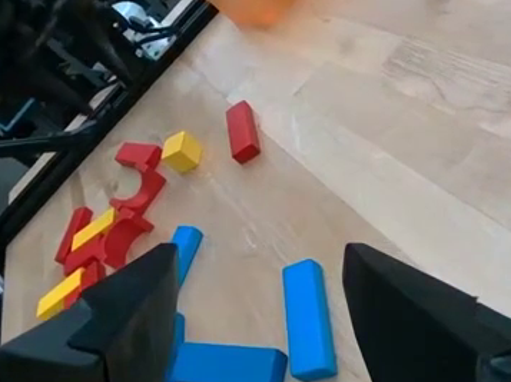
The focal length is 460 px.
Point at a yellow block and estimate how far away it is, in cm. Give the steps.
Location: (182, 150)
Opposite edges: (172, 167), (192, 137)
Apparent span = sqrt((192 - 172)^2 + (167 - 137)^2) = 36 px
Physical span ≈ 4.1 cm
Depth = focal length * physical span / apparent span = 460 * 4.1 / 36 = 52.4 cm
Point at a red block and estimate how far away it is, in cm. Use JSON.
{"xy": [239, 115], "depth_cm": 47.6}
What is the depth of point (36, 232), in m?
0.71
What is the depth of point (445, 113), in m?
0.33
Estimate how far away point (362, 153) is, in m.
0.36
